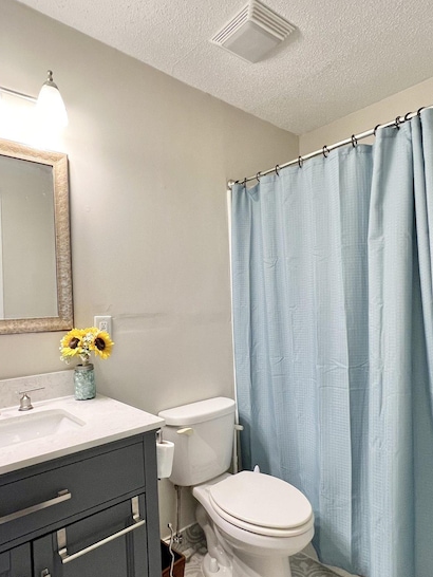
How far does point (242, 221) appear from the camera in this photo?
204cm

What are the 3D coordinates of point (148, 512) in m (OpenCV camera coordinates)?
(-0.20, 0.67, 1.02)

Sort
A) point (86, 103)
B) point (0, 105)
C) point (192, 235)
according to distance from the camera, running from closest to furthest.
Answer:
point (0, 105)
point (86, 103)
point (192, 235)

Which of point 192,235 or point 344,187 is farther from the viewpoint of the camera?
point 192,235

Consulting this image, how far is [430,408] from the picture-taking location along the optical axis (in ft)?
4.39

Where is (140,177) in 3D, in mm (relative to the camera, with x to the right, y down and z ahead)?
(-359, -519, 1710)

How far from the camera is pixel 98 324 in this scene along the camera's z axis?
1507 millimetres

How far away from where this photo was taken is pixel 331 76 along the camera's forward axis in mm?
1883

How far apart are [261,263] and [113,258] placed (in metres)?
0.79

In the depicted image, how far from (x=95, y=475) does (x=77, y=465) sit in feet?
0.20

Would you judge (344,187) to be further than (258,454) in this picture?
No

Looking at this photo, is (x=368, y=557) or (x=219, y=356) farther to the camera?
(x=219, y=356)

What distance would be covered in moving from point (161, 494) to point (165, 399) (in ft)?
1.48

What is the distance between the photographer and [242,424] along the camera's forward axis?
2009 mm

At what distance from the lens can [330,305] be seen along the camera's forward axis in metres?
1.63

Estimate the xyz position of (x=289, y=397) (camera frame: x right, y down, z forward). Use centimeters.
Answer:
(38, 57, 181)

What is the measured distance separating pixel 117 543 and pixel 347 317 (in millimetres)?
1175

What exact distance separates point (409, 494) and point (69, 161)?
6.15 ft

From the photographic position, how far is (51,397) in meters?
1.34

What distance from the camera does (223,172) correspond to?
2.07 metres

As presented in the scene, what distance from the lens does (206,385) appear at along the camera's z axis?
1.89m

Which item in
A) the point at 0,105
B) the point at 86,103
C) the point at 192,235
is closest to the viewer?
the point at 0,105

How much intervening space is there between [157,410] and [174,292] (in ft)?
1.91
